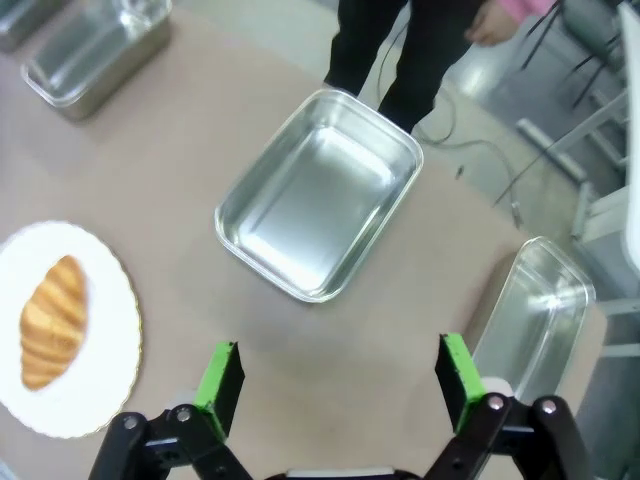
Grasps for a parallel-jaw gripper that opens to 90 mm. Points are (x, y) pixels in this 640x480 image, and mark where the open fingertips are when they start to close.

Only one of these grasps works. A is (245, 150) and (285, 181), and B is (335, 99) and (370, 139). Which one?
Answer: A

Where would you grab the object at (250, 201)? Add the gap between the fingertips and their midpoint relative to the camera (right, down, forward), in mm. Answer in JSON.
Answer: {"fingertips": [[261, 136], [299, 160]], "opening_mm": 47, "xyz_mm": [-40, -99, 350]}

